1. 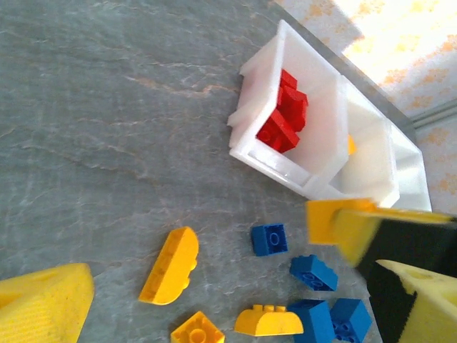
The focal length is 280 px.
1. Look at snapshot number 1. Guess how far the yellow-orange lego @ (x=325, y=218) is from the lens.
21.1 cm
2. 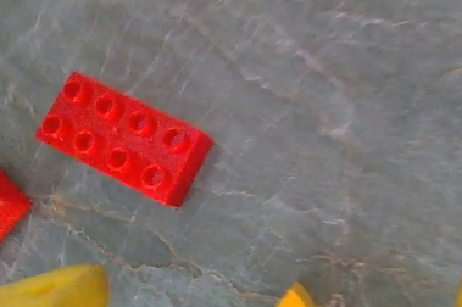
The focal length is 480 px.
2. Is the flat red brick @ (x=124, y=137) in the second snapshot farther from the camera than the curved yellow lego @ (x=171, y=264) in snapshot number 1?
No
